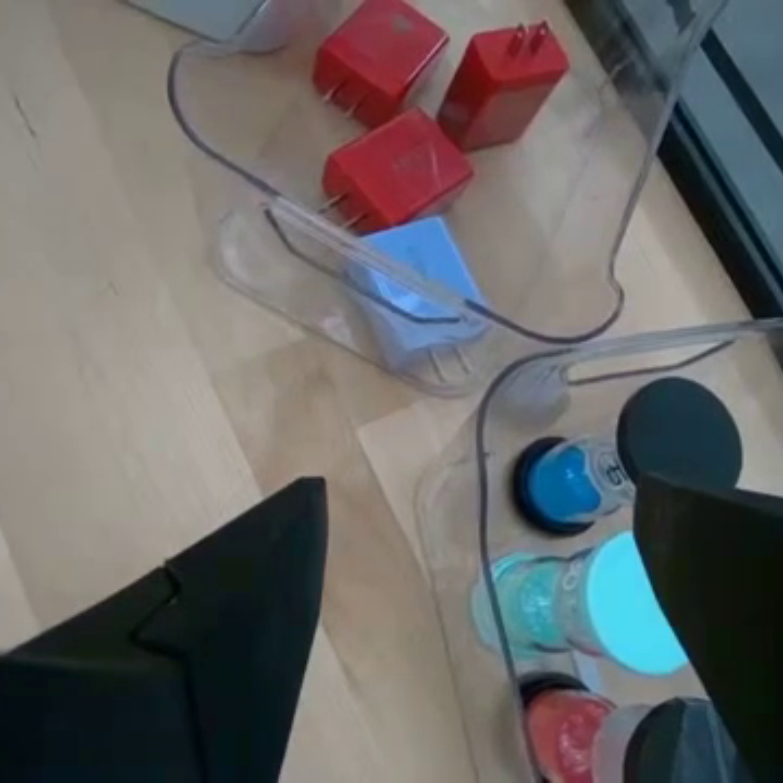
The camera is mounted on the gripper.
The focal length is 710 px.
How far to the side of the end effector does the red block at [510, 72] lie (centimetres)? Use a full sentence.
The side offset from the fingertips to the red block at [510, 72] works out to 2.9 centimeters to the right.
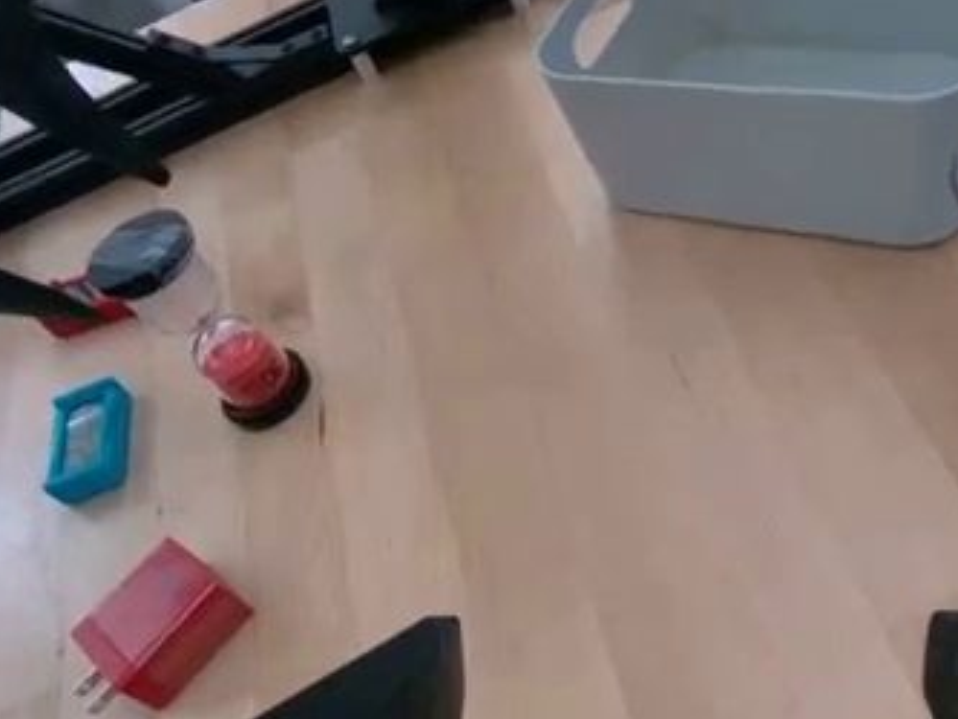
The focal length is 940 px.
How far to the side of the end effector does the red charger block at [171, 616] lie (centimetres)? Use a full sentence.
The side offset from the fingertips to the red charger block at [171, 616] works out to 19.1 centimeters to the left.
